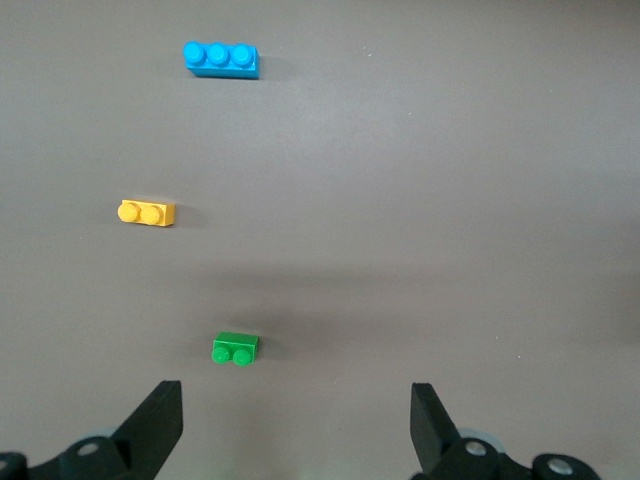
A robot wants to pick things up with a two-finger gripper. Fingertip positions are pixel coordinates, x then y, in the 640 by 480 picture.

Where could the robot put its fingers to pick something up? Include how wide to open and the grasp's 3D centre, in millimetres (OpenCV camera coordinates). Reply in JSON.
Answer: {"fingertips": [[148, 228], [151, 194]], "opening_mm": 50, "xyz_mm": [-256, -48, 570]}

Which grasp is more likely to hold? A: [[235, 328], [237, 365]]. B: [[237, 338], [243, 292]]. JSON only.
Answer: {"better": "A", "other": "finger_hits_object"}

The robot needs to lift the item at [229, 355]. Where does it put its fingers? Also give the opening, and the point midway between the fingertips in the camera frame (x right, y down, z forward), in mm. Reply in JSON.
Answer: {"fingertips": [[210, 350], [264, 343]], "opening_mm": 86, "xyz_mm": [-134, 161, 606]}

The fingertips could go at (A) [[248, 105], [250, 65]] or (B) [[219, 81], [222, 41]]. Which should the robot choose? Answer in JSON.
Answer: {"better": "B", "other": "finger_hits_object"}

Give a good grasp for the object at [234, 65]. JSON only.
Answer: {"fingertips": [[224, 41], [224, 81]]}

